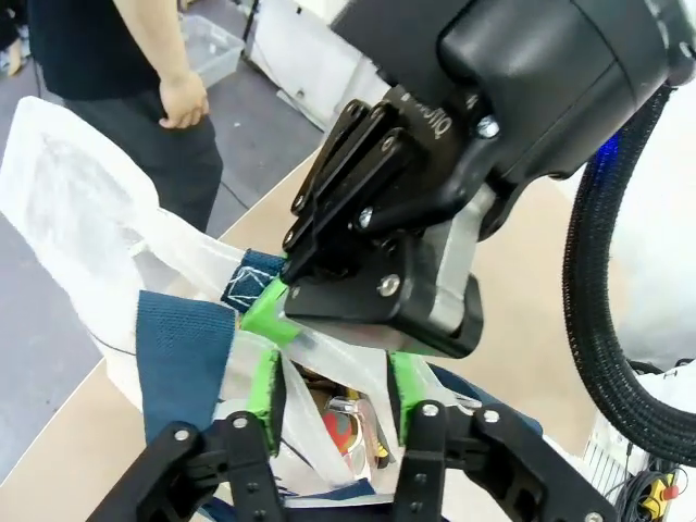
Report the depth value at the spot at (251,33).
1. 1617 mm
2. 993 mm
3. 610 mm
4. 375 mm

1.

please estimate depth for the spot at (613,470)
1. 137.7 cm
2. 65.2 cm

2.

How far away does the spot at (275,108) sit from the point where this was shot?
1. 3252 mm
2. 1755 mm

2.

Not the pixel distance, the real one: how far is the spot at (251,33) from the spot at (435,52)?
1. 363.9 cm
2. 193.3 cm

2.

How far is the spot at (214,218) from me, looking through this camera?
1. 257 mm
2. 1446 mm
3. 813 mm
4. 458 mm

2.

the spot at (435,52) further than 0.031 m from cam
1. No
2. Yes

2.

